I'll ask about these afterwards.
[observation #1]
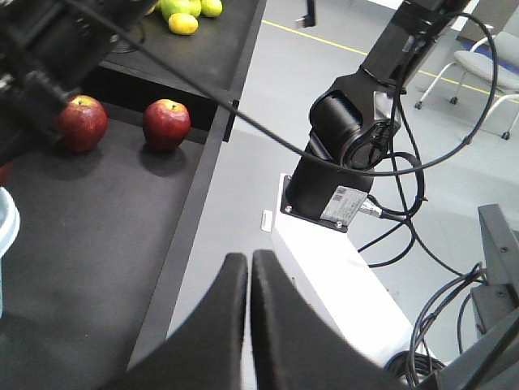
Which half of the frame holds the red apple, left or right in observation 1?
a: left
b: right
a

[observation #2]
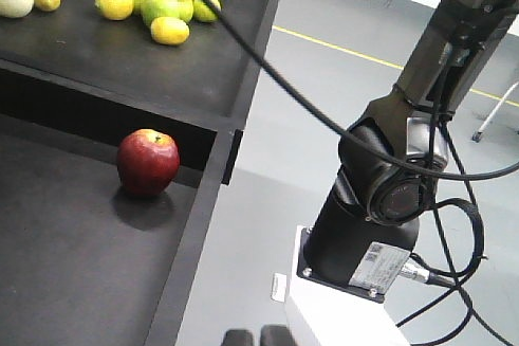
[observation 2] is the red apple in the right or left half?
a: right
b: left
b

